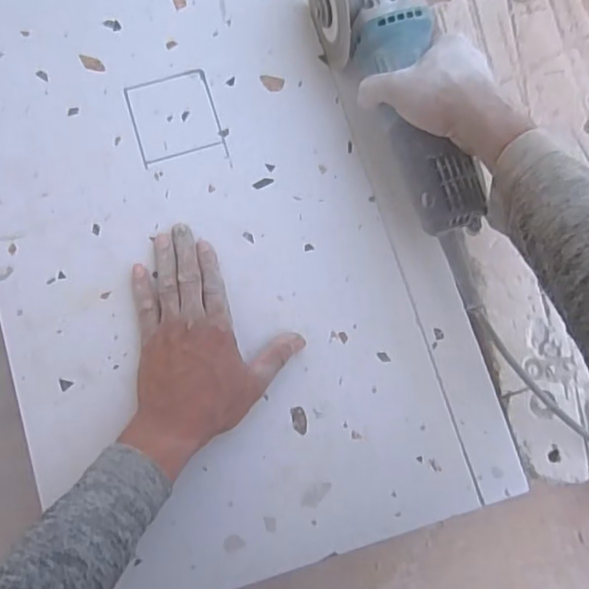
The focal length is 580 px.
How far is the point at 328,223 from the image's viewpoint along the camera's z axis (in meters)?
0.53

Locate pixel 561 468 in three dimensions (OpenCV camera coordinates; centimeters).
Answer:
(23.0, 15.0, 52.7)

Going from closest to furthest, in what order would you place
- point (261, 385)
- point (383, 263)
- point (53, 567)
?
point (53, 567), point (261, 385), point (383, 263)

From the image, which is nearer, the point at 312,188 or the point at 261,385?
the point at 261,385

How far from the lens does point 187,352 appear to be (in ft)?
1.50

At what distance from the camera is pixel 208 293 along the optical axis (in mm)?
488

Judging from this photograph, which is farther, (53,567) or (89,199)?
(89,199)

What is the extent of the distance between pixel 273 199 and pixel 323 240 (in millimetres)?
59

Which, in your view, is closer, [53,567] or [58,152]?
[53,567]

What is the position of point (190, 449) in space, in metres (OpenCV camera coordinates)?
(-0.079, 0.117, 0.439)

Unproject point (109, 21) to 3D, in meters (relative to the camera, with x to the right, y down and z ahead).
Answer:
(-0.177, -0.261, 0.534)

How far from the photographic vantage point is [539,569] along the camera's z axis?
2.004 feet

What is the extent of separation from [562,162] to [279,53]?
0.28 meters

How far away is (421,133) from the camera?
468mm

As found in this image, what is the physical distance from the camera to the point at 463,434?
20.12 inches

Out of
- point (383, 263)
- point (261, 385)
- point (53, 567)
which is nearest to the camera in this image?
point (53, 567)

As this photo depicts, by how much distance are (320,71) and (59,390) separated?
1.229 feet

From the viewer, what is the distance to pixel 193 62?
21.10 inches

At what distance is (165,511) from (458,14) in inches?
21.26

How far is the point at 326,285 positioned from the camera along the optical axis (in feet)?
1.70

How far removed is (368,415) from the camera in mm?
505

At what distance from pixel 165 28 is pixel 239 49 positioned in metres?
0.07

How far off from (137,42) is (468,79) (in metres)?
0.31
